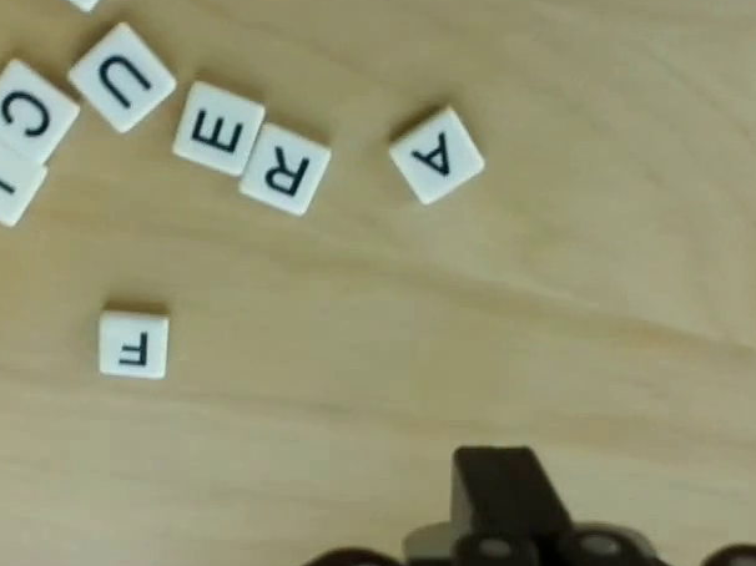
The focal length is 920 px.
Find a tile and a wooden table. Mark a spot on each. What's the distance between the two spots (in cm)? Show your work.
Tile: at (437, 153), depth: about 23.1 cm
Wooden table: at (716, 317), depth: about 26.6 cm
Offset in the image plane: about 9.3 cm
Depth offset = 26.6 - 23.1 = 3.5 cm
Straight-line distance = sqrt(offset in the image plane^2 + depth offset^2) = sqrt(9.3^2 + 3.5^2) = 9.9 cm
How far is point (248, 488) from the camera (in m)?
0.290
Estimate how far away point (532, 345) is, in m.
0.268
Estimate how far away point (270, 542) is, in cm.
30.3
